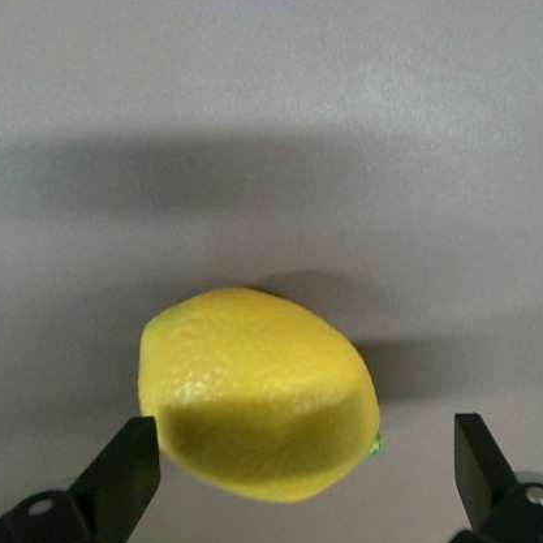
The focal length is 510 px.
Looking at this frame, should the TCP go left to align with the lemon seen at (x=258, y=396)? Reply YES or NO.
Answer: YES
